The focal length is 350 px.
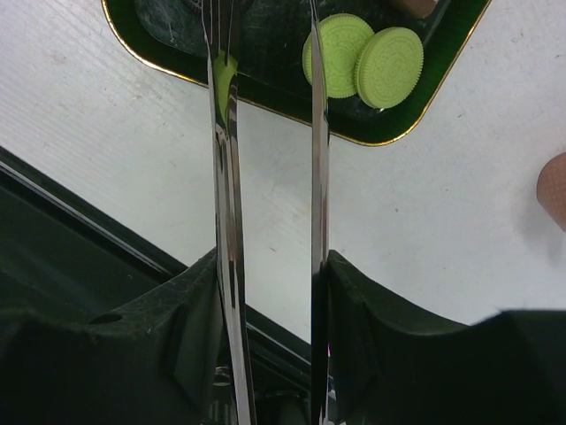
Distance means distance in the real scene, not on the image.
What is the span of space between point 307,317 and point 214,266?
0.724 ft

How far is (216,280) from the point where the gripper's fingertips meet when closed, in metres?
0.035

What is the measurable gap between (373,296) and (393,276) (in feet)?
0.766

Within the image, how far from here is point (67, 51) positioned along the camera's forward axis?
0.614 feet

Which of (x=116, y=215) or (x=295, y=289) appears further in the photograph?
(x=295, y=289)

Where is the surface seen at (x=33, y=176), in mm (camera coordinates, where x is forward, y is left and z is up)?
(220, 159, 22)

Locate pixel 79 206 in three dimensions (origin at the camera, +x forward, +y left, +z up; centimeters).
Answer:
(23.5, 13.8, 0.3)

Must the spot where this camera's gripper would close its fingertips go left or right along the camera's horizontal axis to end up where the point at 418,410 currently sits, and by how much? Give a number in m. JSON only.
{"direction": "right", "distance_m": 0.025}

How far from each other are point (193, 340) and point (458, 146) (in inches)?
9.19

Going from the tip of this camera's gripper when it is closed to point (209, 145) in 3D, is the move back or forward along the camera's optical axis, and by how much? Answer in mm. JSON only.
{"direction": "forward", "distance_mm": 76}

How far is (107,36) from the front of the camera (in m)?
0.186

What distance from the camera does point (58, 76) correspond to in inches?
7.58

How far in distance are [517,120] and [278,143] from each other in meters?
0.173

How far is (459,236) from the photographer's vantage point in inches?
11.60

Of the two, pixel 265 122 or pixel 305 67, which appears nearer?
pixel 305 67

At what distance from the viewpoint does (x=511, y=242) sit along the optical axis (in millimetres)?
307

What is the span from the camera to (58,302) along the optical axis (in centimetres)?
27.4

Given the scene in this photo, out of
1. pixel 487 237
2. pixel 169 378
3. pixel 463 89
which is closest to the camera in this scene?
pixel 169 378

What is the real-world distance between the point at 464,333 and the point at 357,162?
8.37 inches

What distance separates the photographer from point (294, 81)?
0.681ft

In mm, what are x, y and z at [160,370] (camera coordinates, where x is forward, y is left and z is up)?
(66, 23, -31)

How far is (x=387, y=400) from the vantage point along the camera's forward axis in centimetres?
6.6

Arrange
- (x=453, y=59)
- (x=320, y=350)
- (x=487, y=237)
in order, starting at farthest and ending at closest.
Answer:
(x=487, y=237) > (x=453, y=59) > (x=320, y=350)

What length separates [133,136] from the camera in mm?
216

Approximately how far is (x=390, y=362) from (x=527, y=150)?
0.883 ft

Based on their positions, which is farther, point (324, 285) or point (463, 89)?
point (463, 89)

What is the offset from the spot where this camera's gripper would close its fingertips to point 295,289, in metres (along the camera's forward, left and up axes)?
(0.152, -0.015, -0.049)
